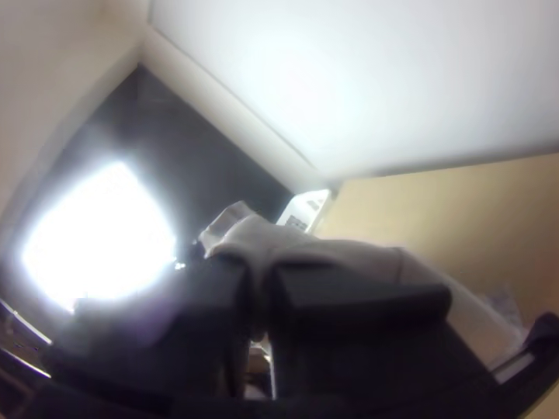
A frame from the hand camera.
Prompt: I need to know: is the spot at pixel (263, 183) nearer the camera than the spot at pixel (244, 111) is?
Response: No.

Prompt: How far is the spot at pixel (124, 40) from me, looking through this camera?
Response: 1.17m.

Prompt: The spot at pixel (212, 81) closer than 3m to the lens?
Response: Yes.

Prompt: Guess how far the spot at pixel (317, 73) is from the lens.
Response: 0.85m.

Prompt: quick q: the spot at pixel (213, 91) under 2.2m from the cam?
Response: Yes.

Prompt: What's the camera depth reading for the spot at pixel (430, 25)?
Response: 0.45m.

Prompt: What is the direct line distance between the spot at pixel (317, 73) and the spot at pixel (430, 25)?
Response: 0.46m.

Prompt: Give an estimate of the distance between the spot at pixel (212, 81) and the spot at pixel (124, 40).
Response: 0.67m.

